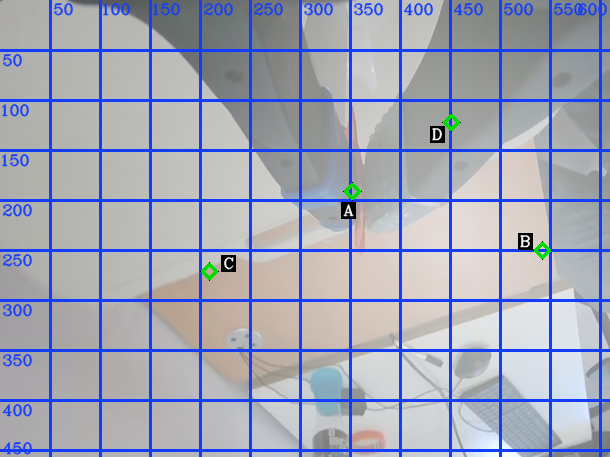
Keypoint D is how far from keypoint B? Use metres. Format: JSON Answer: {"estimate_m": 0.757}
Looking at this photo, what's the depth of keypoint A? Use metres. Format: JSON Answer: {"estimate_m": 0.119}
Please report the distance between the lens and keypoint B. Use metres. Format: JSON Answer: {"estimate_m": 0.733}
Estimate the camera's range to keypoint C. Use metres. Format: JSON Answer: {"estimate_m": 0.754}
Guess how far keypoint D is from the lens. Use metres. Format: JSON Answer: {"estimate_m": 0.082}
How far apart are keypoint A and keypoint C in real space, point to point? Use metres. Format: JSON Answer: {"estimate_m": 0.664}
